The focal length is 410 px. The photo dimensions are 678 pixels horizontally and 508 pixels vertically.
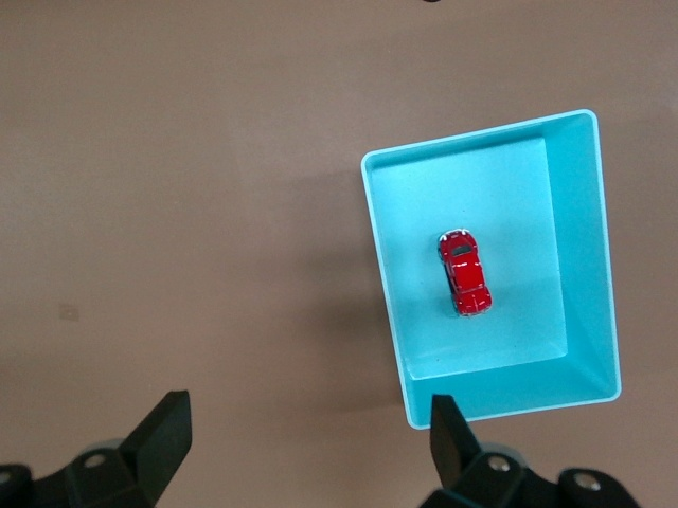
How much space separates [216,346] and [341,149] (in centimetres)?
32.3

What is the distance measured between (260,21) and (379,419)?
55.4 centimetres

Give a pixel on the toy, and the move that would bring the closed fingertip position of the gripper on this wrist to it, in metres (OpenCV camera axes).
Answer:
[465,271], offset (0.163, -0.040, 0.338)

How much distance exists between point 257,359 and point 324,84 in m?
0.381

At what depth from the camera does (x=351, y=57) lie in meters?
0.506

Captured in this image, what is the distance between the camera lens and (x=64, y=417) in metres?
0.611

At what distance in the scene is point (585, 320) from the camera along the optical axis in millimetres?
490

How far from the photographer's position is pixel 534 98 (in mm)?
502

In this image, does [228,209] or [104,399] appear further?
[104,399]

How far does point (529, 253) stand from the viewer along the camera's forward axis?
53.3 centimetres

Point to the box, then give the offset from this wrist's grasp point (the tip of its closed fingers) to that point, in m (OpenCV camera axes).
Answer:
(582, 243), offset (0.288, -0.073, 0.306)

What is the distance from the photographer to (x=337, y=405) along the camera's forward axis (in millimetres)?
585

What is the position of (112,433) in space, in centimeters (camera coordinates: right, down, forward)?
(-34.5, 26.8, 61.2)

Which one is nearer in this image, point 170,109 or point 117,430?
point 170,109

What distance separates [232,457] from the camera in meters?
0.608

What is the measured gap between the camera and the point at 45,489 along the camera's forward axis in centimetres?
10.3

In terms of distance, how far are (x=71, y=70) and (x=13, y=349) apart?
40.8 cm

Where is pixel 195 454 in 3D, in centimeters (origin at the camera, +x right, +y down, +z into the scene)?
(-21.9, 29.9, 61.0)

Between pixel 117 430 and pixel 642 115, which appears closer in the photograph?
pixel 642 115
